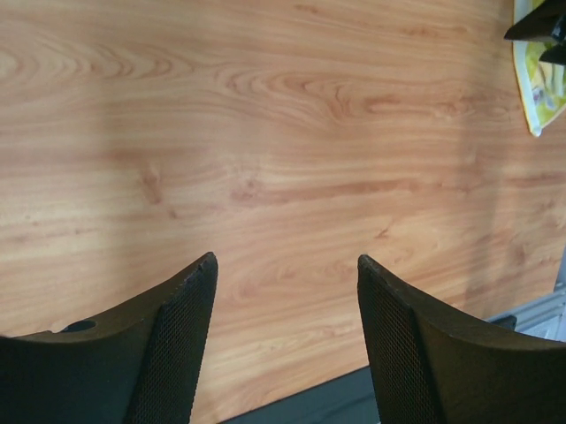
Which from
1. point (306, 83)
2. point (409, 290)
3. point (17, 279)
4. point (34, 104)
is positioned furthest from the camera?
point (306, 83)

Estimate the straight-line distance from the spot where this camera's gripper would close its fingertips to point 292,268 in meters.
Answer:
0.24

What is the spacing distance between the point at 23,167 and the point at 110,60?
0.10m

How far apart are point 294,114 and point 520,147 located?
0.41m

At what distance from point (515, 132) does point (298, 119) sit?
1.241 ft

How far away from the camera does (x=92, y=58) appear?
253 millimetres

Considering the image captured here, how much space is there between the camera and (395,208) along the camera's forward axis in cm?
44.2

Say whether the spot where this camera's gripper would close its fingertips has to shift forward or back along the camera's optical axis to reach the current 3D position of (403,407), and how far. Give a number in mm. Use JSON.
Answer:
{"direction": "back", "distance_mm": 61}

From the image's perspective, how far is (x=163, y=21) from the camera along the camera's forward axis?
0.881 feet

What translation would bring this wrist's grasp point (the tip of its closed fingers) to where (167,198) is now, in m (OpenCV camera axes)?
(-0.107, -0.035, 0.157)

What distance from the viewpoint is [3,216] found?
0.832ft

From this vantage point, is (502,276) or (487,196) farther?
(502,276)

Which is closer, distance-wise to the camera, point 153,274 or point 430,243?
point 153,274

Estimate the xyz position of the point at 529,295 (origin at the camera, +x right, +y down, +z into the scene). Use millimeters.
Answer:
(482, 163, 684)

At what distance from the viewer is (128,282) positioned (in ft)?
1.01

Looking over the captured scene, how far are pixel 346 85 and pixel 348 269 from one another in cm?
21.7

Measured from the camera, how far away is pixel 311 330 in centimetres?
43.0

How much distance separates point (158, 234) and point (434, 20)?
0.38m

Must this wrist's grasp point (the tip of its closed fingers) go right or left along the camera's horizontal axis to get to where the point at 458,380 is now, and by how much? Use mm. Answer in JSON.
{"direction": "right", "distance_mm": 31}

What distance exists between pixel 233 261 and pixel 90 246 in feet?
0.43

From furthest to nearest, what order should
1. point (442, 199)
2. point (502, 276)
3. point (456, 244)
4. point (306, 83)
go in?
point (502, 276), point (456, 244), point (442, 199), point (306, 83)

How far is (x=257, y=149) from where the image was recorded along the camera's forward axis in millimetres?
334

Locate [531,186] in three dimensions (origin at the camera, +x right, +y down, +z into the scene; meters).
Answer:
(0.414, -0.047, 0.582)

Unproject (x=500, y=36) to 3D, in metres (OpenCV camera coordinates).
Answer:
(0.280, -0.235, 0.450)

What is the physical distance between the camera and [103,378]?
5.8 centimetres

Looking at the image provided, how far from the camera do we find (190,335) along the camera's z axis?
0.356 feet

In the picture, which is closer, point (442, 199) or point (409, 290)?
point (409, 290)
